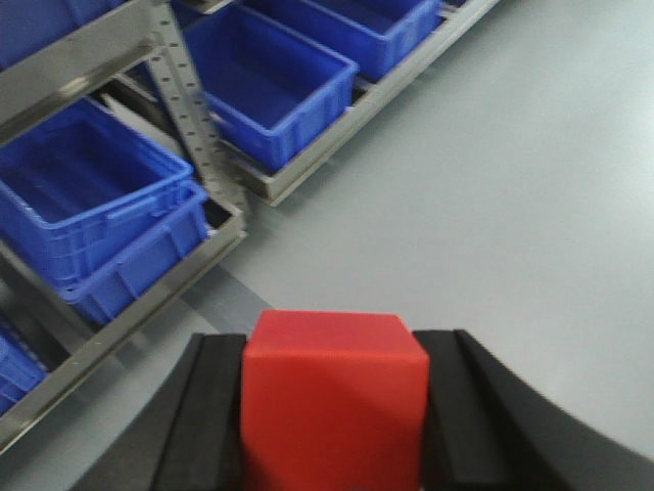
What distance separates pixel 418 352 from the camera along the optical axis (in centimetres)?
9.6

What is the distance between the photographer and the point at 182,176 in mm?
1005

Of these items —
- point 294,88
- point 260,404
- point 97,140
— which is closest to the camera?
point 260,404

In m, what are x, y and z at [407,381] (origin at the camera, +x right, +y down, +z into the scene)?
(0.015, 0.029, 0.094)

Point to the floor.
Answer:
[512, 205]

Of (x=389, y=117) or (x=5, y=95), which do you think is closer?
(x=5, y=95)

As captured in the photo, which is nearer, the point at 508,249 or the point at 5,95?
the point at 5,95

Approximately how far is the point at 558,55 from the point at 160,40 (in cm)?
153.9

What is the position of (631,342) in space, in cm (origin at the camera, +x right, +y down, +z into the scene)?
(74.7, 28.3, 126.1)

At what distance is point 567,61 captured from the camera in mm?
1842

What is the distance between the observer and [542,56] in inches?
73.19

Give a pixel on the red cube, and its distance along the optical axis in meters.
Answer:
[331, 385], 0.093 meters

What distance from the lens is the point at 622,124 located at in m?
1.654

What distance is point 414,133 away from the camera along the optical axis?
5.472 feet

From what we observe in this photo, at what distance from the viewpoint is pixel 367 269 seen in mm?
1403

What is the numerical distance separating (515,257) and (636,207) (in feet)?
1.296

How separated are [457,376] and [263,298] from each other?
50.35 inches

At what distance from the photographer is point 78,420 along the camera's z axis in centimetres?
117.6

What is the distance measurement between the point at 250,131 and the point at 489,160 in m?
0.793
